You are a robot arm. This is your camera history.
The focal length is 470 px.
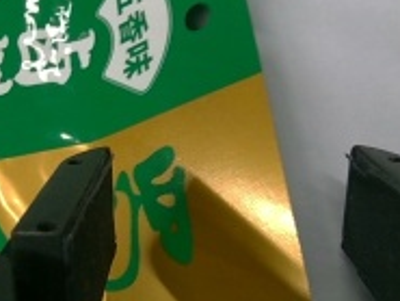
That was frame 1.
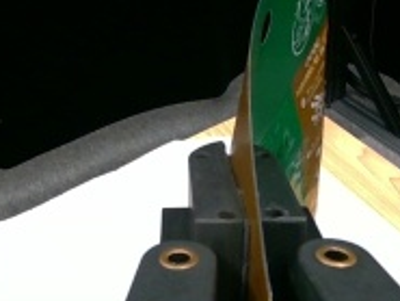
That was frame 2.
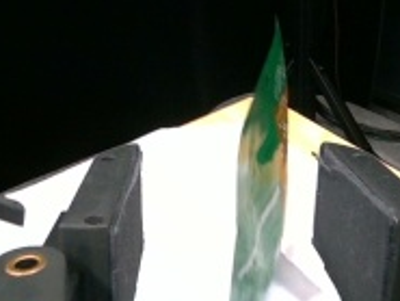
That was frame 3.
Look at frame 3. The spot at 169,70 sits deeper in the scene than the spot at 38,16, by 33.7 cm.
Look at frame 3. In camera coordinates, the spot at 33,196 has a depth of 55.6 cm.
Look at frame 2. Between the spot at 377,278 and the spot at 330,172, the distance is 46.6 cm.
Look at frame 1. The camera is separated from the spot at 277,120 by 12.6 cm.
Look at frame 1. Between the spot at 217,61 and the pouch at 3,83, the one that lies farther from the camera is the pouch at 3,83.
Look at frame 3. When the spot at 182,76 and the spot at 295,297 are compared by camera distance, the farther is the spot at 182,76.
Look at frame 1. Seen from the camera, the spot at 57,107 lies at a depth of 13.3 cm.
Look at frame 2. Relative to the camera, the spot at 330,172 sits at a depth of 51.6 cm.
